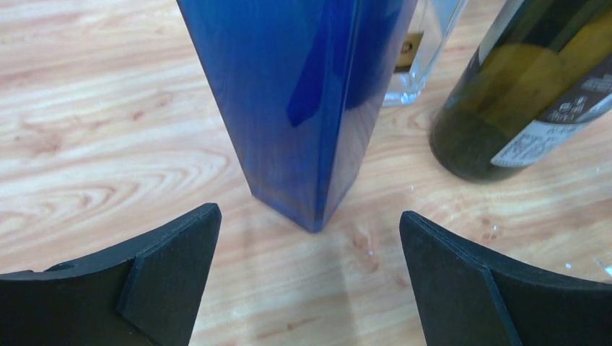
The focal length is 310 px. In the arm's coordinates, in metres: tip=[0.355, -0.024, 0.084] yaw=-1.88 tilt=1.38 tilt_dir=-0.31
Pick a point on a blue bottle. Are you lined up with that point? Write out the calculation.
Blue bottle: at (298, 55)
Spot straight below the gripper: (312, 253)
Gap right in the picture ≈ -0.002 m
Gap up in the picture ≈ 0.012 m
Picture right, in the arm's axes = (cos(yaw), sin(yaw)) = (cos(-1.88), sin(-1.88)) = (-0.304, -0.953)
Picture up, in the arm's axes = (-sin(yaw), cos(yaw)) = (0.953, -0.304)
Move = gap right * picture right + gap up * picture up = -0.002 * (-0.304, -0.953) + 0.012 * (0.953, -0.304) = (0.012, -0.002) m
Target = tip + move = (0.355, -0.024) + (0.012, -0.002) = (0.367, -0.026) m
Length of the move = sqrt(0.012^2 + (-0.002)^2) = 0.012 m
Lined up (within 0.02 m)? 0.012 < 0.02, so yes
